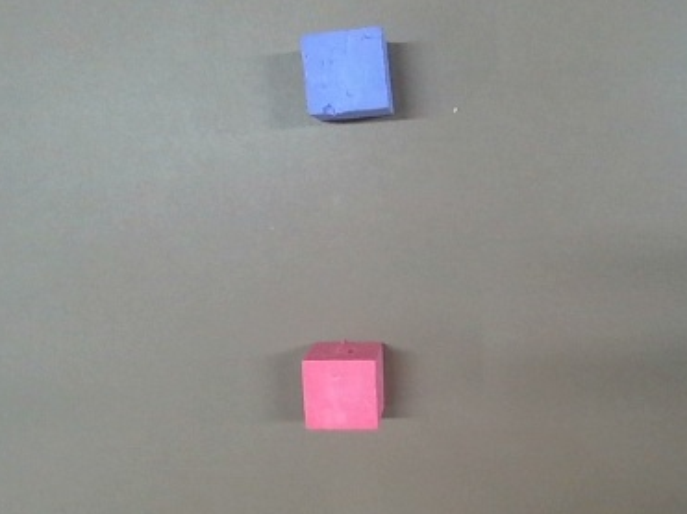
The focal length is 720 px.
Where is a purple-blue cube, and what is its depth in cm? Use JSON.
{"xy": [347, 67], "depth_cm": 53.2}
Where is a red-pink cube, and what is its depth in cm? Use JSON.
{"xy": [339, 370], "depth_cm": 57.8}
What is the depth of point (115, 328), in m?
0.638
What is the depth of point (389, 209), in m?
0.609
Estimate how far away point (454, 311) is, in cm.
62.3
